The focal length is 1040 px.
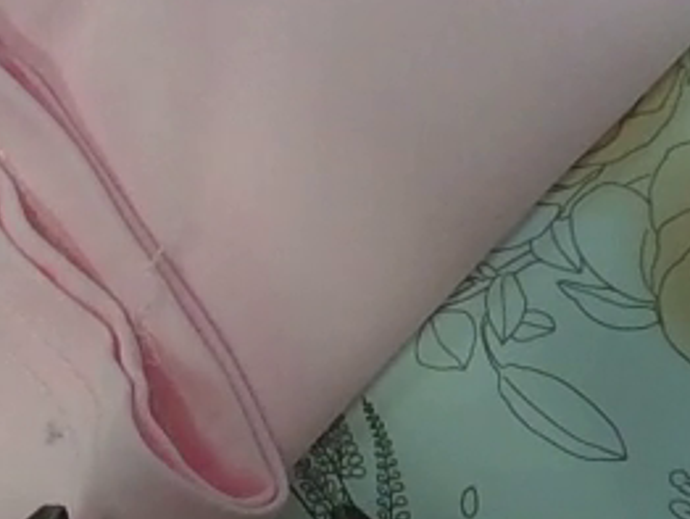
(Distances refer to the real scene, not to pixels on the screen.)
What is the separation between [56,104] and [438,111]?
62mm

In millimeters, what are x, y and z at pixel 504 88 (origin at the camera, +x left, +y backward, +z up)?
(-22, -153, 23)

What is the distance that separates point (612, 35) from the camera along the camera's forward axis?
149mm

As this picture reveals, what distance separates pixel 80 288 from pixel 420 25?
6.5cm

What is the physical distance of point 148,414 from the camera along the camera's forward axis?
15.0 centimetres

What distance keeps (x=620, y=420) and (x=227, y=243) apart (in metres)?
0.06

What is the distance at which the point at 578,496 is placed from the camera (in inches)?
5.78

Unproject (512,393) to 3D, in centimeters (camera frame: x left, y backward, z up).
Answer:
(-2.4, -15.1, -1.9)

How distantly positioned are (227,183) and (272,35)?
0.076 ft

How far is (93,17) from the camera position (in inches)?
6.73

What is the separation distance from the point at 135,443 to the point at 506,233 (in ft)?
0.20

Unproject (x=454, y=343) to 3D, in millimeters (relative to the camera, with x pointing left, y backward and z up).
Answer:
(-16, -153, -13)

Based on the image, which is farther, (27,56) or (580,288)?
(27,56)

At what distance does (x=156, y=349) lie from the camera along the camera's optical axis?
6.28 inches

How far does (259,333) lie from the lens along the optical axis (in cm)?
16.0

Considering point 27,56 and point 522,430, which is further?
point 27,56

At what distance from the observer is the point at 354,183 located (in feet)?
0.52

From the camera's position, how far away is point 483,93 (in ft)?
0.51

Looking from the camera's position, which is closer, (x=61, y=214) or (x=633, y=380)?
(x=633, y=380)

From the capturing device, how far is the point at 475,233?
0.15 m

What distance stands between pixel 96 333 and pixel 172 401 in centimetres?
1.7
